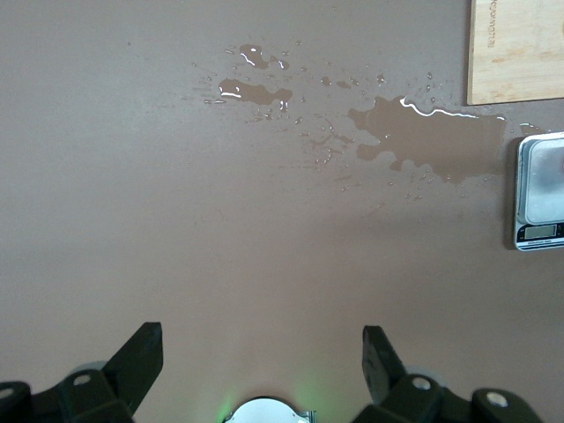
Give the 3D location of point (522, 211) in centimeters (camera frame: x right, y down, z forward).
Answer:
(40.8, -0.7, 58.3)

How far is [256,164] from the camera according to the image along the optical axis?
59.1cm

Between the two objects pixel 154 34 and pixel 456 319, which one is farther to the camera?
pixel 456 319

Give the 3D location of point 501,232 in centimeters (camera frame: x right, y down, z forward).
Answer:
(39.9, 3.1, 62.2)

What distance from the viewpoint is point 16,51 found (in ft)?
1.787

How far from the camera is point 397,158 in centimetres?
58.9

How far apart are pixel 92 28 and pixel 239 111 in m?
0.263

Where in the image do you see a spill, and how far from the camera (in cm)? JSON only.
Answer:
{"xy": [432, 137], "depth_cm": 58.1}

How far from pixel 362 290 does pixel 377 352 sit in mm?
543

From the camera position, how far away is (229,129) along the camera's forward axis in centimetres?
57.6

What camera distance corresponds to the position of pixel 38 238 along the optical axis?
0.620 m

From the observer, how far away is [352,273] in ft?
2.101

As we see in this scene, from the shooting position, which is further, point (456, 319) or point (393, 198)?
point (456, 319)

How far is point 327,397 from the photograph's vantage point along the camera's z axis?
0.707 metres

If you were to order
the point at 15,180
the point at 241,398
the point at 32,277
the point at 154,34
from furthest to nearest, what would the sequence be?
the point at 241,398 > the point at 32,277 > the point at 15,180 > the point at 154,34

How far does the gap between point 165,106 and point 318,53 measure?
10.48 inches

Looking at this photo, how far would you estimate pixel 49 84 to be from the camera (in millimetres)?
556

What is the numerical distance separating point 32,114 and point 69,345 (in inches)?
17.44
